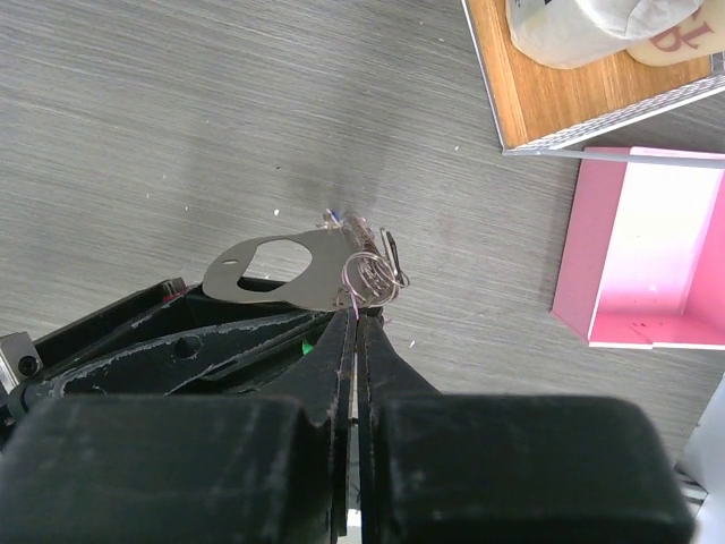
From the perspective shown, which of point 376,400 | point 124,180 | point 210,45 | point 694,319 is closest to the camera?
point 376,400

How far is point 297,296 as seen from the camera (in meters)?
0.189

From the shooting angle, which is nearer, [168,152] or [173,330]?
[173,330]

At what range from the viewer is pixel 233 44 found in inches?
14.32

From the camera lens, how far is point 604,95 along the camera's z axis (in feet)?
1.258

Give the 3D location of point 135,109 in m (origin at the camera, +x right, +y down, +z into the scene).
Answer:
(-0.194, -0.137, 0.372)

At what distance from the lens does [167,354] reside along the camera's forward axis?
14.6 centimetres

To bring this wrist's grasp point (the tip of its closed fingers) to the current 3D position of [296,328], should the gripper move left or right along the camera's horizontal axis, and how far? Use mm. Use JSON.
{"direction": "left", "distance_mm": 23}

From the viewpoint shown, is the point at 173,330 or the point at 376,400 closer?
the point at 376,400

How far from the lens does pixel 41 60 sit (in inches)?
14.04

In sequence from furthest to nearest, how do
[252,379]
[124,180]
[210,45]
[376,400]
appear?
[124,180] → [210,45] → [252,379] → [376,400]

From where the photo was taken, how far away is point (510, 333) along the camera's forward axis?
17.91 inches

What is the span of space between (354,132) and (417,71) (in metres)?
0.074

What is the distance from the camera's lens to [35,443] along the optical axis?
0.106 ft

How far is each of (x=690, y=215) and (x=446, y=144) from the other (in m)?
0.254

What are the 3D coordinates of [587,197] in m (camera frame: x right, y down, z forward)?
(0.200, -0.066, 0.395)

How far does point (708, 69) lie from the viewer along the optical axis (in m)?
0.383

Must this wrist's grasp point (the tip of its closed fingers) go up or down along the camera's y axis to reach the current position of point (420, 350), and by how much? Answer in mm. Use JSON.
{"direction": "down", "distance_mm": 63}

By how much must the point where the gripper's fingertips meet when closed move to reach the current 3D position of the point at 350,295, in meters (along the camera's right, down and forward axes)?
(-0.003, -0.008, 0.034)

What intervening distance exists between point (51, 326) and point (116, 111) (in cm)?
21.3

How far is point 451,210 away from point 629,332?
198mm

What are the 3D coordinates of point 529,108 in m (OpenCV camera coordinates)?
(0.143, -0.142, 0.382)

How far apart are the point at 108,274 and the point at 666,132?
53.5cm

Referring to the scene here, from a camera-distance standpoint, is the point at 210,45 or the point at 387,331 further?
the point at 387,331

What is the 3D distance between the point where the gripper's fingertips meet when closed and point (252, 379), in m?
0.048

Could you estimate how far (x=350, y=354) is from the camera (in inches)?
4.19
